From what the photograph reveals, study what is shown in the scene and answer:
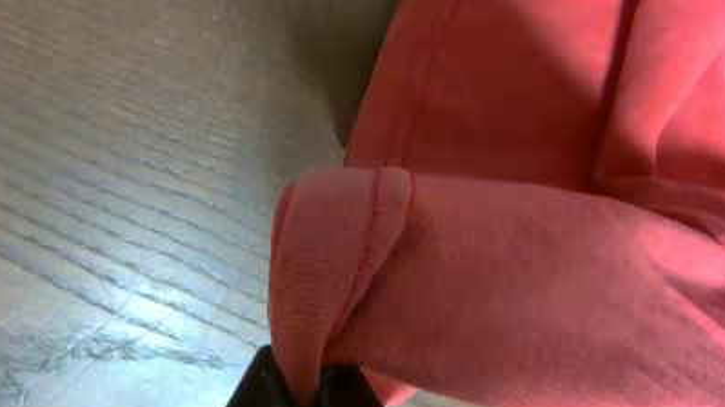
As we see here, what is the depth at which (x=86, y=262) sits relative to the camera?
195 mm

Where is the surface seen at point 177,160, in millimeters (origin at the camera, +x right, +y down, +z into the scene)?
(-64, -15, 196)

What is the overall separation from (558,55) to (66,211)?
0.570ft

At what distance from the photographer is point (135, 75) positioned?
0.191 metres

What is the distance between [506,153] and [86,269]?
0.148 metres

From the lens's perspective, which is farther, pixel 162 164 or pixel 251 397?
pixel 162 164

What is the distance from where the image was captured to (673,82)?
203mm

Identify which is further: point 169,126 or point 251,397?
point 169,126

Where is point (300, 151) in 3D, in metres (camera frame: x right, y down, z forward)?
(-0.022, -0.018, 0.202)

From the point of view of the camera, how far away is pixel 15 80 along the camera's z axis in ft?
0.606

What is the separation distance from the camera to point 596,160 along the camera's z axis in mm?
208

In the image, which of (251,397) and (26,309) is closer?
(251,397)

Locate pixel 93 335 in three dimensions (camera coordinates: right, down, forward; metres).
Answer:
(-0.093, 0.046, 0.199)

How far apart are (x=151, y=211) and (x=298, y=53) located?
0.074 meters

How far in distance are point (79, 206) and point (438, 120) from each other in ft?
0.410

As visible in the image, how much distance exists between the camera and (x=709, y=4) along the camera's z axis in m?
0.200

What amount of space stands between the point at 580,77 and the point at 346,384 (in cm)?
16.0

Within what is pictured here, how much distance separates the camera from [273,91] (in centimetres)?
19.8

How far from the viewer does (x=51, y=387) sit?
0.651 ft

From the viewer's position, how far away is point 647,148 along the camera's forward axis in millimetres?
205

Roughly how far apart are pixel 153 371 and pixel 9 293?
0.056m
